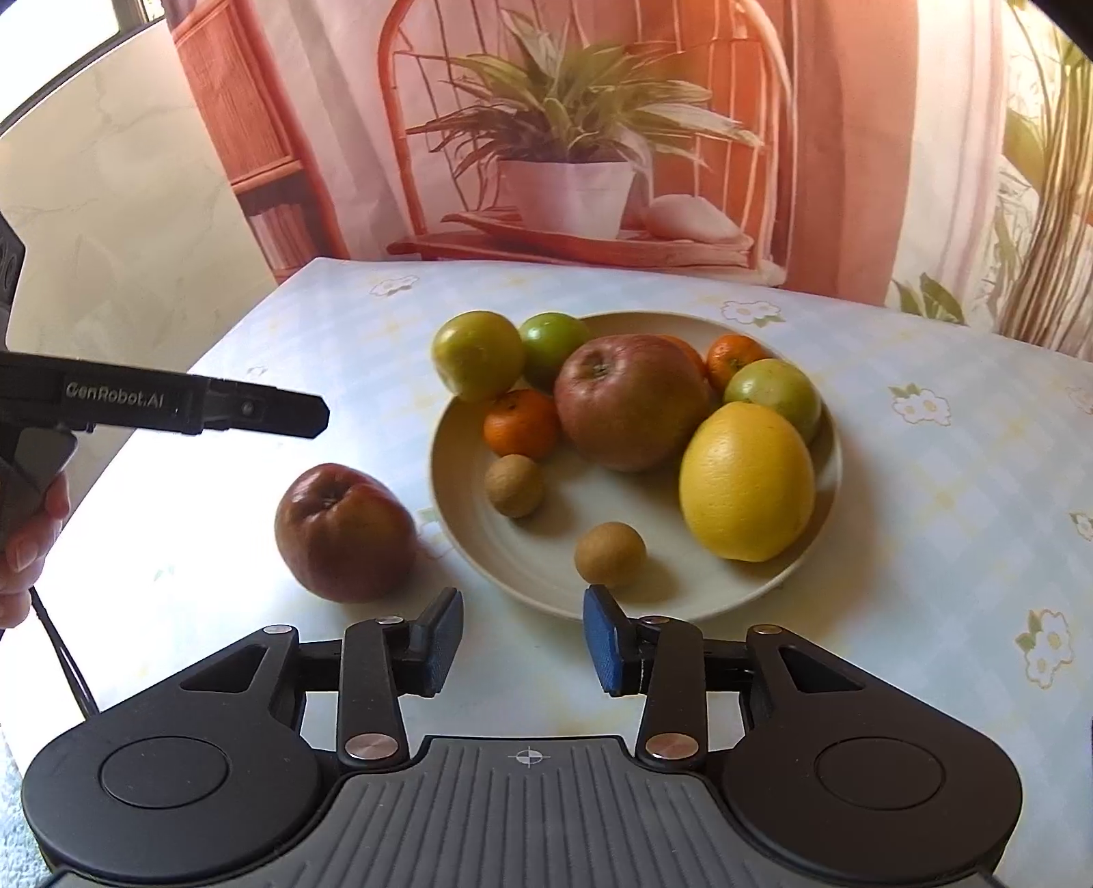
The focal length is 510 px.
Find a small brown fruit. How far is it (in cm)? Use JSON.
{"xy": [514, 479], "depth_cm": 22.5}
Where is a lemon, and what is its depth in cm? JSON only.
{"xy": [745, 473], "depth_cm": 17.2}
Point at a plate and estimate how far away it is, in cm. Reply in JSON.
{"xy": [525, 556], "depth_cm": 22.3}
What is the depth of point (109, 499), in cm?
32.8
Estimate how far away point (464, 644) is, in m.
0.21
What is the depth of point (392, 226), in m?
0.57
